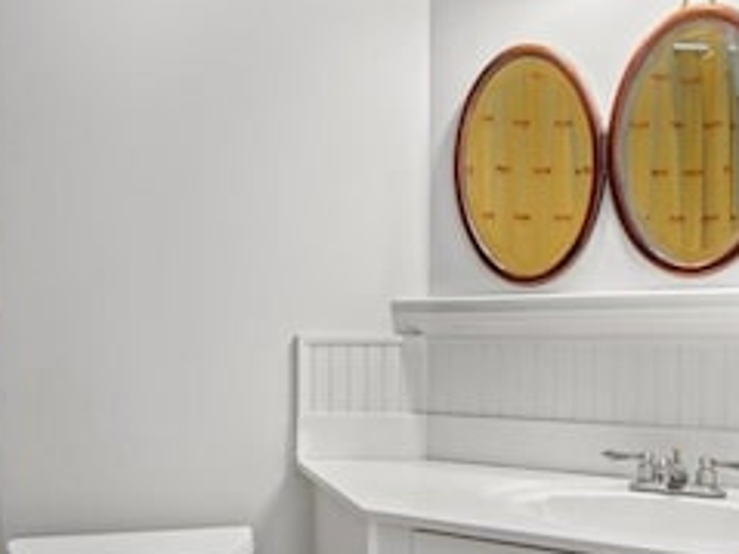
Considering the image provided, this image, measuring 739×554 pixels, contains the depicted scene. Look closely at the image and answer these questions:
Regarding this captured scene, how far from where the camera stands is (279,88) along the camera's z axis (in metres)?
1.98

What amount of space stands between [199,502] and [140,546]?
0.82ft

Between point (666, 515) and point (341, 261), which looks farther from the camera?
point (341, 261)

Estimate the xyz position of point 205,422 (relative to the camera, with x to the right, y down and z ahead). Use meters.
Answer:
(-0.38, 0.34, 1.88)

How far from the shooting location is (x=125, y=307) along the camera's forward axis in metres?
1.86

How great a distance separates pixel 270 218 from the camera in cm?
195

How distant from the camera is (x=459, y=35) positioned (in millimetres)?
2064

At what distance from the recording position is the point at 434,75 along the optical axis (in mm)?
2086

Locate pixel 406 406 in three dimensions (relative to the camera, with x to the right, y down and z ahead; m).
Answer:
(0.08, 0.32, 2.02)

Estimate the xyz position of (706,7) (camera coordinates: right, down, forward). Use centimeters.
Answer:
(68, -54, 182)

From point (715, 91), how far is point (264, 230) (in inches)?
39.4

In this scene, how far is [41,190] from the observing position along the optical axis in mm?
1847

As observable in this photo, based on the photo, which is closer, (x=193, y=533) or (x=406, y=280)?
(x=193, y=533)

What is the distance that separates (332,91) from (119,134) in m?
0.50

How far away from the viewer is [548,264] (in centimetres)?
195

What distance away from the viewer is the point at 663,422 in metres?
1.80

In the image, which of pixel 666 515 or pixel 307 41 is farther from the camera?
pixel 307 41

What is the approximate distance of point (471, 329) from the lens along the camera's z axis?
1.93 meters

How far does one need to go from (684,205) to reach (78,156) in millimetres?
1317

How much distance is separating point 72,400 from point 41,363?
106 millimetres

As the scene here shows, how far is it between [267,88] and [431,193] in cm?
46
